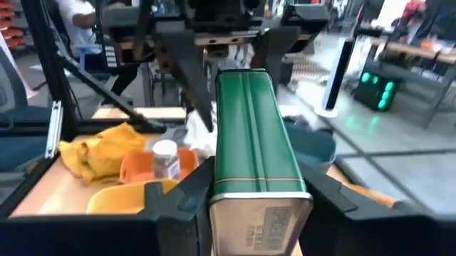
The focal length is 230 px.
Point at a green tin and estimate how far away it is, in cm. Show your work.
Pixel: (256, 153)
Edges: (214, 162), (297, 162)
Size in pixels = 297 - 214 = 83 px
Physical size: about 2.9 cm
Depth = focal length * physical size / size in pixels = 230 * 2.9 / 83 = 8.0 cm
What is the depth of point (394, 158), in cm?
274.9
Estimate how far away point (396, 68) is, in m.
4.094
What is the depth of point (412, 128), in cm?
349.6
